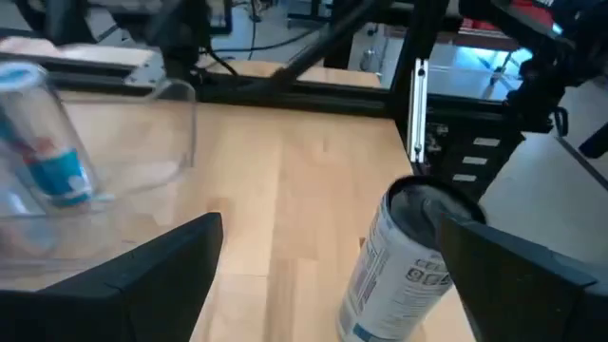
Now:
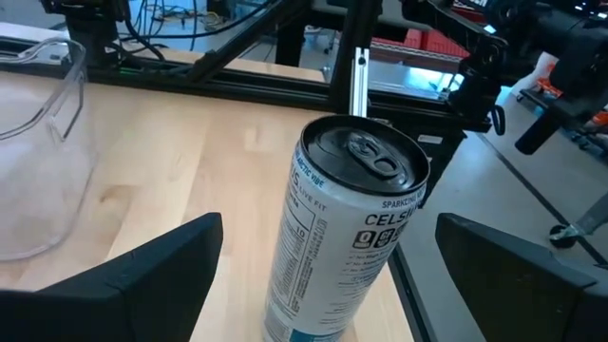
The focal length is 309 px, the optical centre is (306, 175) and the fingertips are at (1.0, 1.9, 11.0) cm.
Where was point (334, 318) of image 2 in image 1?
[390, 327]
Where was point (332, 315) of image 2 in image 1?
[388, 324]
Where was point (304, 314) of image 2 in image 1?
[366, 316]
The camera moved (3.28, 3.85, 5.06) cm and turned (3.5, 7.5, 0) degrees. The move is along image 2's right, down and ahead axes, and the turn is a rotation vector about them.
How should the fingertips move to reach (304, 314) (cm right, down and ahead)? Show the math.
Match in image 1: (366, 316)
Lens distortion: small
With the camera's turn undone = (366, 316) rotated by (-3.5, -7.5, 0) degrees = (326, 337)
Shift in y = 337 - 314 = 23 px
Pixels from centre = 337 - 175 = 162 px
Depth = (focal length * move down - pixels from centre * move ahead) / shift = (309 * 3.85 - 162 * 5.06) / 23 = (1189.65 - 819.72) / 23 = 369.93 / 23 = 16.1 cm
Right of the camera = (x - centre x) * depth / focal length = (304 - 306) * 16.1 / 309 = -0.1 cm
Down from the camera = (y - centre y) * depth / focal length = (314 - 175) * 16.1 / 309 = 7.2 cm
From the fingertips = (right, down, depth) - fingertips = (-0.1, 7.2, 16.1) - (1.0, 1.9, 11.0) = (-1.1, 5.3, 5.1) cm
If I closed now, would that point be between the fingertips? no
